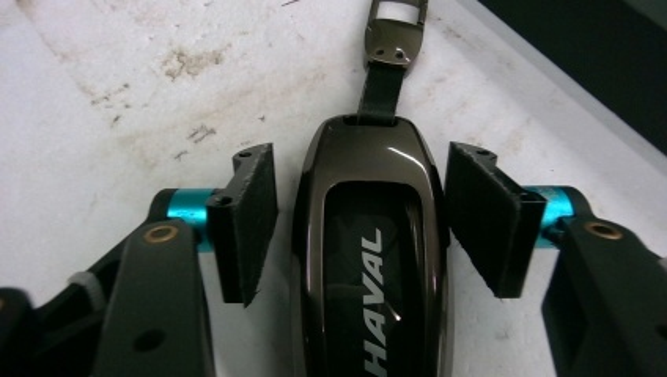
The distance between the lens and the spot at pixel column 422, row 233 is eight centimetres.
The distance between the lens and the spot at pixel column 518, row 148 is twelve centimetres.
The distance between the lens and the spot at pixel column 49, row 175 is eleven centimetres.
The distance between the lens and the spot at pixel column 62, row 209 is eleven centimetres.
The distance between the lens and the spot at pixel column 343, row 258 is eight centimetres.
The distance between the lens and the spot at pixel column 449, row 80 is twelve centimetres.
